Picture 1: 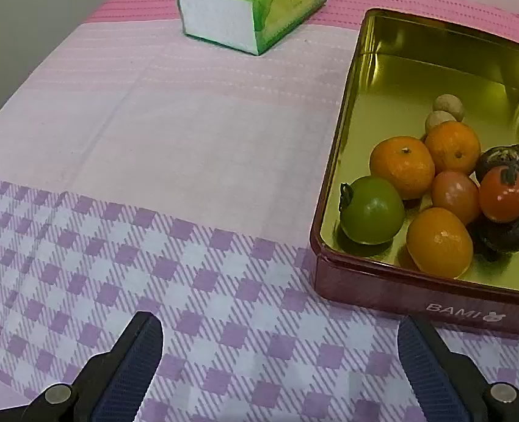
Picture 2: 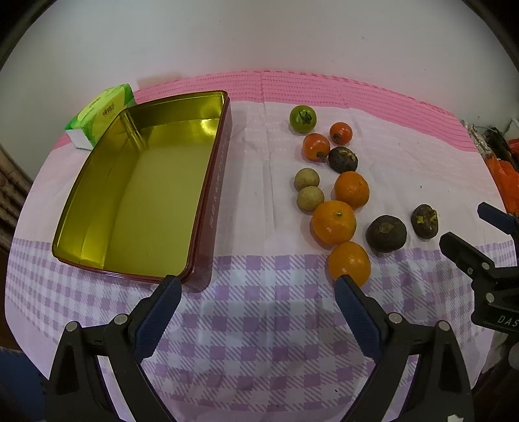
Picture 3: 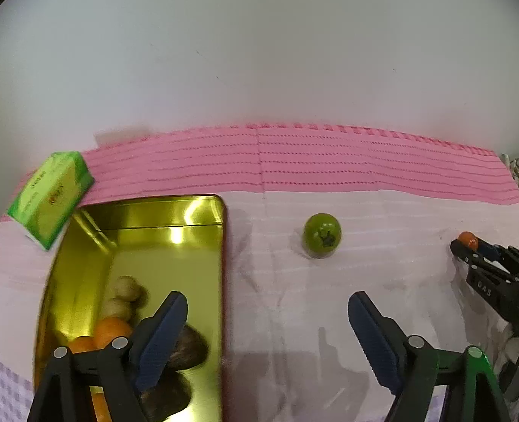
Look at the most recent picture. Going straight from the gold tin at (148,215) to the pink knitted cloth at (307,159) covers 0.215 meters.
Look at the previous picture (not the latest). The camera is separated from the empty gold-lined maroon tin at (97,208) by 0.192 meters.
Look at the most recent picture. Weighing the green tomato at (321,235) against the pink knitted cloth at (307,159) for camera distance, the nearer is the green tomato.
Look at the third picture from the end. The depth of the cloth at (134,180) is 0.255 meters.
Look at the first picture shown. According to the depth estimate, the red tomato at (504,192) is 0.166 meters from the camera.
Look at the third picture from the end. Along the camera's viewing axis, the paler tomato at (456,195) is 0.194 meters out.
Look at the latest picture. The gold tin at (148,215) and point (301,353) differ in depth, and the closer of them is point (301,353).
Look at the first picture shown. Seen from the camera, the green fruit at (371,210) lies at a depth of 0.191 meters.
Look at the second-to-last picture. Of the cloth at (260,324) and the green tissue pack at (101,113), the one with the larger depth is the green tissue pack.
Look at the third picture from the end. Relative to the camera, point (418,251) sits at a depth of 0.184 meters.
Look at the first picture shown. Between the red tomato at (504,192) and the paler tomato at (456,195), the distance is 0.032 meters.
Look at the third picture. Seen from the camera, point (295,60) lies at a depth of 0.286 meters.
